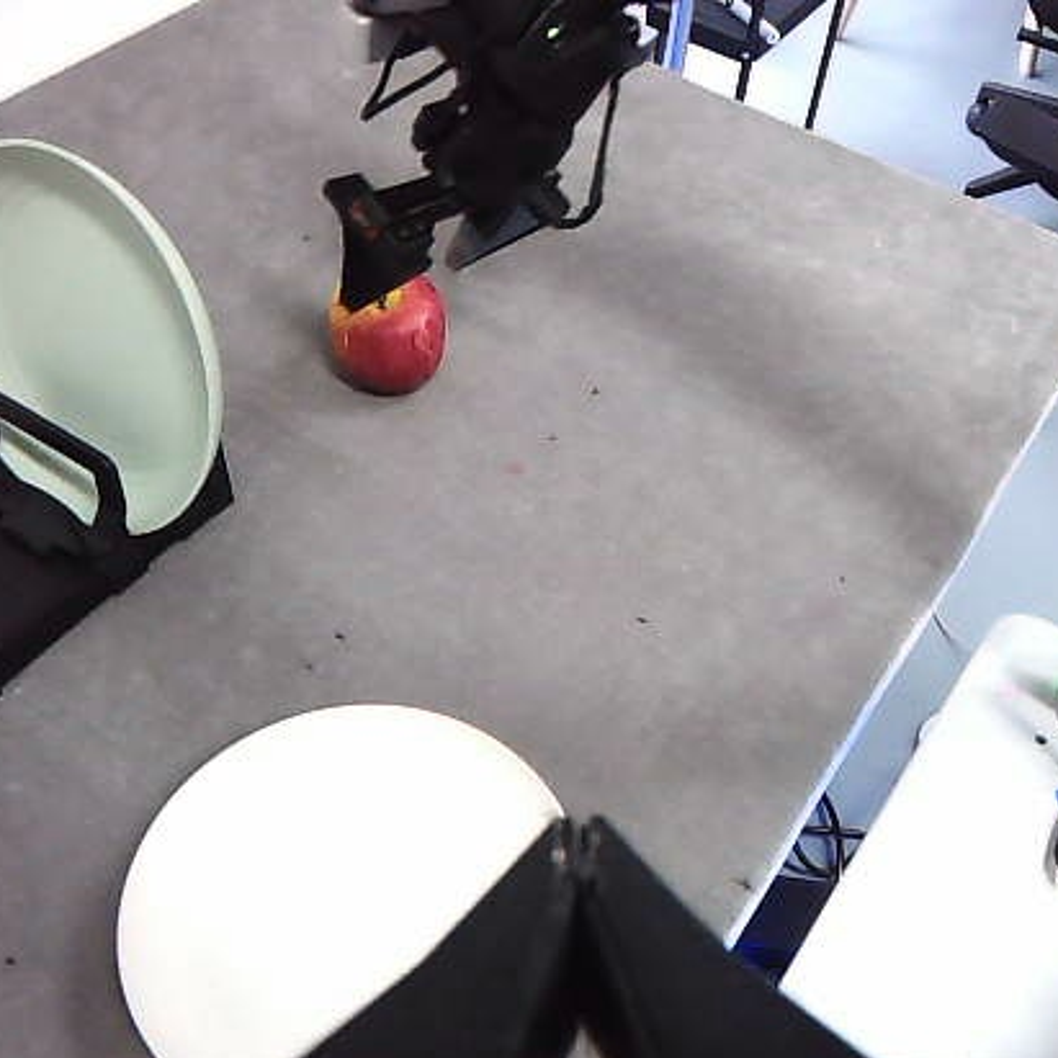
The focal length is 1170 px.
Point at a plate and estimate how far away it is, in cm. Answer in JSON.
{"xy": [63, 297], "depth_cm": 60.3}
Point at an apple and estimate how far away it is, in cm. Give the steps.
Pixel: (384, 346)
Endpoints: (333, 347), (442, 329)
Span in pixels = √((442 - 333)² + (347 - 329)²) = 110 px
Real span ≈ 6.7 cm
Depth = focal length · real span / span in pixels = 1170 · 6.7 / 110 = 71.3 cm
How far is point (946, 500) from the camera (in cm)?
72.0
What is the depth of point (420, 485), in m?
0.69
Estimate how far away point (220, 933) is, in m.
0.52
